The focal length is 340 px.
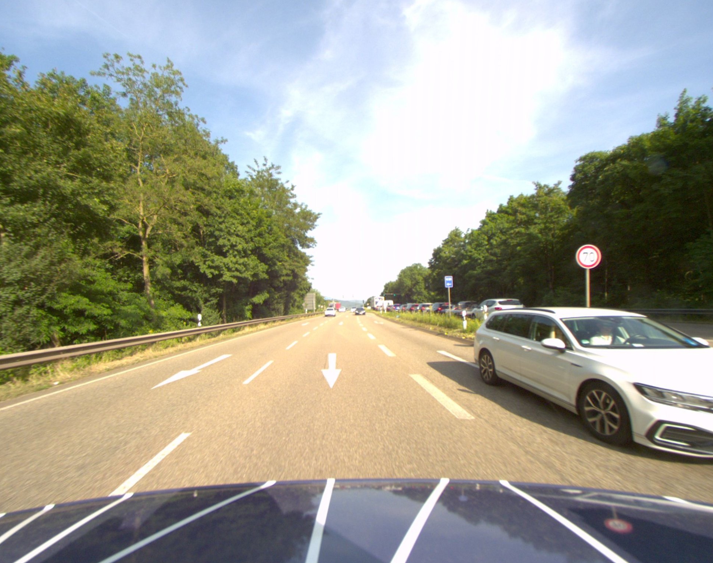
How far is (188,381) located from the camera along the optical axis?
301 inches

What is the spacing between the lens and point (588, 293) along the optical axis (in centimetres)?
3665

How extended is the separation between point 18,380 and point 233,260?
1653cm

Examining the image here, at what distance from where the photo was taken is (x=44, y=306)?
8986 millimetres

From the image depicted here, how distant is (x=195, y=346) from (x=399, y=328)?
14.3 metres

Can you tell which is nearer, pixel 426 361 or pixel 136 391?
pixel 136 391

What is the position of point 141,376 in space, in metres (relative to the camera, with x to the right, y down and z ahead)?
(-5.64, 2.48, 8.22)

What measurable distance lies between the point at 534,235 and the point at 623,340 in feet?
123

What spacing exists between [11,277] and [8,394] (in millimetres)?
3644

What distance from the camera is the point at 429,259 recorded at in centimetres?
7633

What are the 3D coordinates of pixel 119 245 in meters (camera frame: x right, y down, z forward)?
(-12.42, -1.89, 16.91)

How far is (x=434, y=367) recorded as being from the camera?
29.8 feet

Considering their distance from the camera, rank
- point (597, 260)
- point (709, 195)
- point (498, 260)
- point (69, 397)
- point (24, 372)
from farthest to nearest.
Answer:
point (498, 260), point (709, 195), point (597, 260), point (24, 372), point (69, 397)

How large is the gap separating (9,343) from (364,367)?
9.28 metres

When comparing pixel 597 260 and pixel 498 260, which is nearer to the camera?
pixel 597 260

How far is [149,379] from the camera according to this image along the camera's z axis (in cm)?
785

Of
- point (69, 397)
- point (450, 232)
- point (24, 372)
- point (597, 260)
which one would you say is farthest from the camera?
point (450, 232)

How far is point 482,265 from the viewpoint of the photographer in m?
52.0

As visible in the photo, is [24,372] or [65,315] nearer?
[24,372]

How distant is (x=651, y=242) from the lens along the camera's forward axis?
25076 mm

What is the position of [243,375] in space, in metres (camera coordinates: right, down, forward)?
(-2.89, 2.41, 8.19)

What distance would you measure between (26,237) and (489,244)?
51.7 meters

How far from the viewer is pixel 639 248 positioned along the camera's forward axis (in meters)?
29.3
